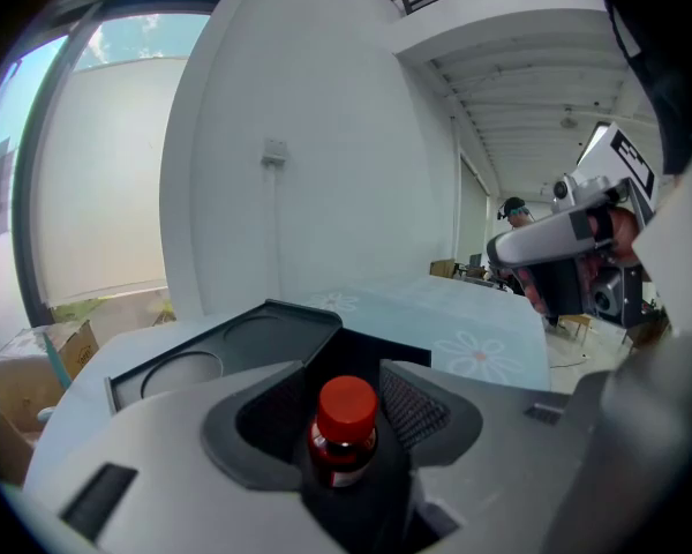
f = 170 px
small bottle visible? Write 1 for yes and 0 for no.
1
Depth-wise, the point at (248, 358) or the point at (253, 252): which comes first?
point at (248, 358)
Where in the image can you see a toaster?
no toaster in this image
